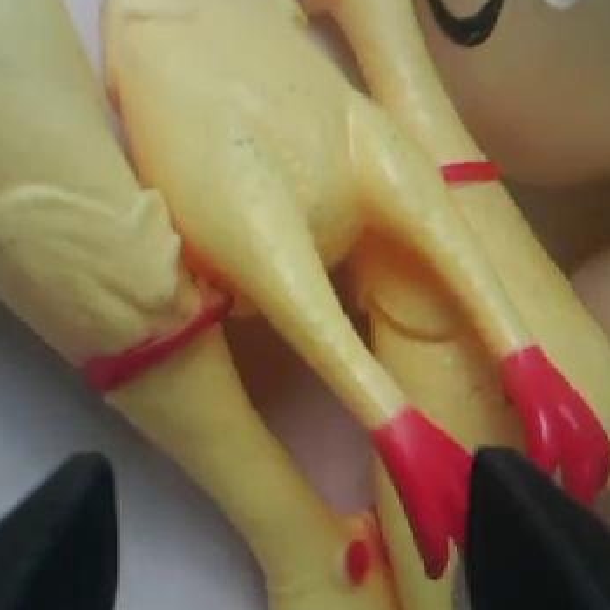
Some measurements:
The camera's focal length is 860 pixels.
what length is the red feet at <565, 436>
Answer: ~4.0 centimetres
